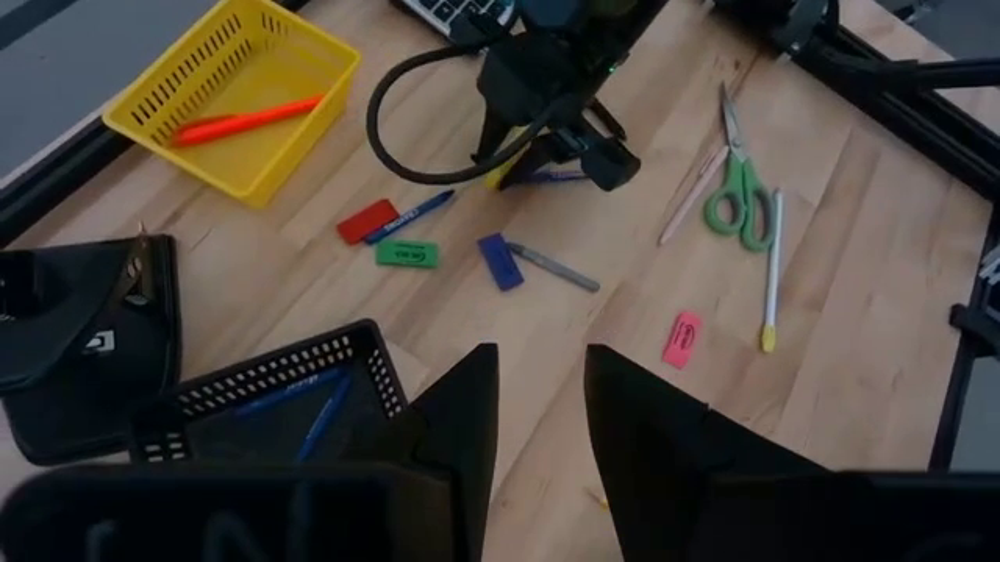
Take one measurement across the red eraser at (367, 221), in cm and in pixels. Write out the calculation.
True span: about 4.7 cm
Opposite edges: (342, 236), (392, 207)
Apparent span = sqrt((392 - 342)^2 + (236 - 207)^2) = 58 px
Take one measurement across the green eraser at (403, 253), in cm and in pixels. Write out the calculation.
True span: about 4.9 cm
Opposite edges: (376, 251), (437, 256)
Apparent span = sqrt((437 - 376)^2 + (256 - 251)^2) = 61 px
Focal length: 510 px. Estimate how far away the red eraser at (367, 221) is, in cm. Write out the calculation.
Distance from the camera = focal length * true span / apparent span = 510 * 4.7 / 58 = 41.3 cm
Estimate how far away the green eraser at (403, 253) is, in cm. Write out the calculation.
Distance from the camera = focal length * true span / apparent span = 510 * 4.9 / 61 = 41.0 cm
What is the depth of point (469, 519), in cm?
6.7
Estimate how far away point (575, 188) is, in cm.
47.2
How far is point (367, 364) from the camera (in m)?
0.372
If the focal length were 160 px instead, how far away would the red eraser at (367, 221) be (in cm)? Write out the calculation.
Distance from the camera = focal length * true span / apparent span = 160 * 4.7 / 58 = 13.0 cm
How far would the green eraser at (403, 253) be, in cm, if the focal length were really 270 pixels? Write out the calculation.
Distance from the camera = focal length * true span / apparent span = 270 * 4.9 / 61 = 21.7 cm
